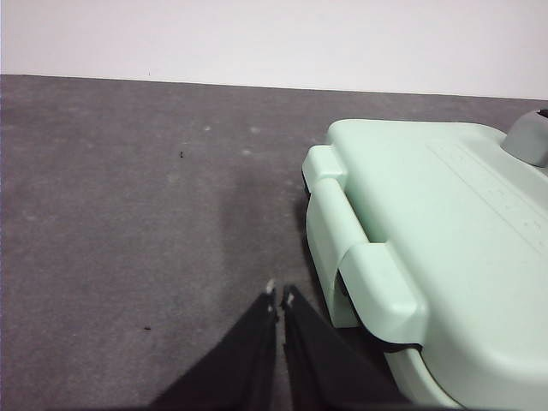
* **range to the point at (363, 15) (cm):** 65.9
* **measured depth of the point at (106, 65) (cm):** 64.3
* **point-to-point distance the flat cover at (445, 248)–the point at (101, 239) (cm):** 25.3
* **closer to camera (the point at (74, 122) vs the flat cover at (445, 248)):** flat cover at (445, 248)
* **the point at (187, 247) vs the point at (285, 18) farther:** point at (285, 18)
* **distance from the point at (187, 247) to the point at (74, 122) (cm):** 29.8
